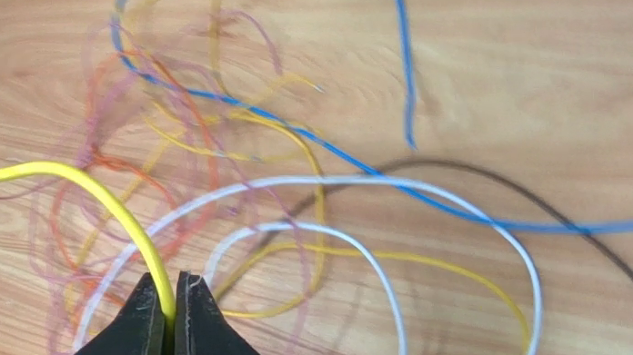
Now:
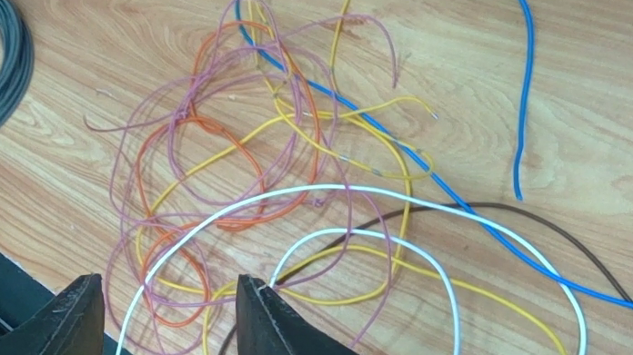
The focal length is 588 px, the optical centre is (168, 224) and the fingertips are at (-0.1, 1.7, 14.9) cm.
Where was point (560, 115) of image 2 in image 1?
[447, 53]
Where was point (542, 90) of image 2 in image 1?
[423, 34]
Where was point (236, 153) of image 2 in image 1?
[144, 184]
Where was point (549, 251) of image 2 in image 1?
[474, 195]
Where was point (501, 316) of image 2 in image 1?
[444, 279]
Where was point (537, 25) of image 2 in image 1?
out of view
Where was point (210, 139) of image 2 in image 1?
[118, 176]
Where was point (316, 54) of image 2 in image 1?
[198, 64]
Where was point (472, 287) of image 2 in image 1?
[406, 256]
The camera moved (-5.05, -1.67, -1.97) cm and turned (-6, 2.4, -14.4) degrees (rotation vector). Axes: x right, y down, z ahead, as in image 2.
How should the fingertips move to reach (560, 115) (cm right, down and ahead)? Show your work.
Match in image 1: (447, 53)
Lens distortion: small
With the camera's turn undone = (447, 53) rotated by (6, -2.4, 14.4) degrees = (467, 63)
Disparity in x = 467 - 560 = -93 px
Pixels from centre = 467 - 168 = 299 px
Depth = (focal length * move right - pixels from centre * move ahead) / disparity = (588 * (-5.05) - 299 * (-1.97)) / (-93) = (-2969.4 - (-589.03)) / (-93) = -2380.37 / (-93) = 25.6 cm
Right of the camera ~ 17.3 cm
Down from the camera ~ -4.8 cm
Offset = (right, down, depth) - fingertips = (17.3, -4.8, 25.6) - (-0.1, 1.7, 14.9) = (17.4, -6.5, 10.7) cm
Would the fingertips close on that exact spot? no
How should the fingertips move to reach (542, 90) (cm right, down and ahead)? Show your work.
Match in image 1: (423, 34)
Lens distortion: small
With the camera's turn undone = (423, 34) rotated by (6, -2.4, 14.4) degrees = (450, 37)
Disparity in x = 450 - 542 = -92 px
Pixels from centre = 450 - 168 = 282 px
Depth = (focal length * move right - pixels from centre * move ahead) / disparity = (588 * (-5.05) - 282 * (-1.97)) / (-92) = (-2969.4 - (-555.54)) / (-92) = -2413.86 / (-92) = 26.2 cm
Right of the camera = (x - centre x) * depth / focal length = (542 - 168) * 26.2 / 588 = 16.7 cm
Down from the camera = (y - centre y) * depth / focal length = (90 - 224) * 26.2 / 588 = -6.0 cm
Offset = (right, down, depth) - fingertips = (16.7, -6.0, 26.2) - (-0.1, 1.7, 14.9) = (16.8, -7.7, 11.3) cm
Would the fingertips close on that exact spot? no
